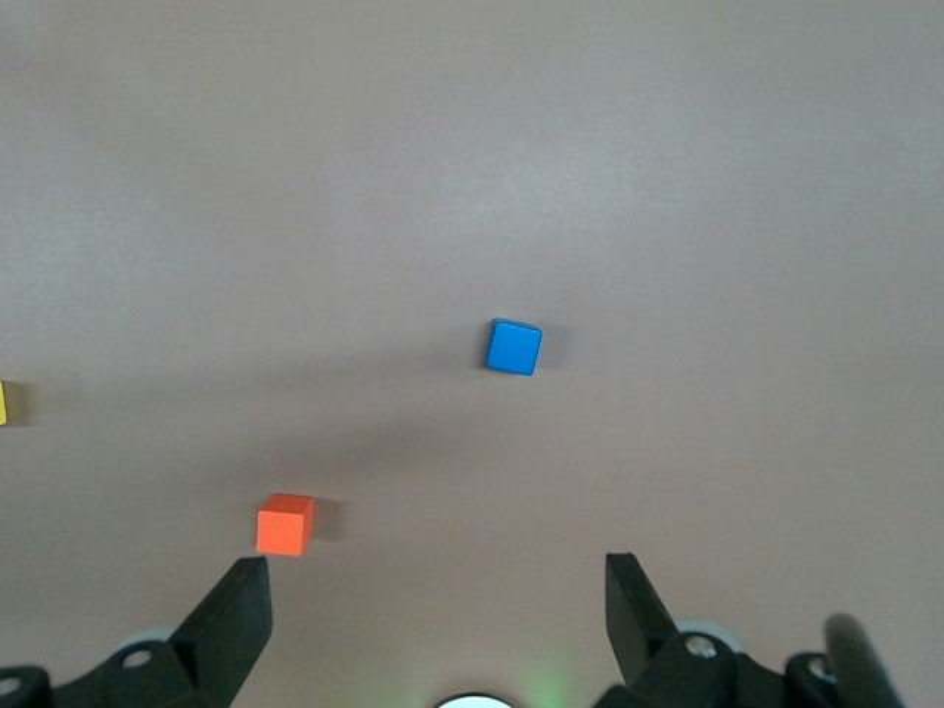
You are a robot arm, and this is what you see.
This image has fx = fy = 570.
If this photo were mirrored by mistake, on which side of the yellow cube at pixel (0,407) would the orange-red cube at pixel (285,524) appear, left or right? left
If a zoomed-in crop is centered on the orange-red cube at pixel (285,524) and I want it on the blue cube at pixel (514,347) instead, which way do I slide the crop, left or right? right
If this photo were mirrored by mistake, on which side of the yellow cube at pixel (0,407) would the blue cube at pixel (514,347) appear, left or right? left
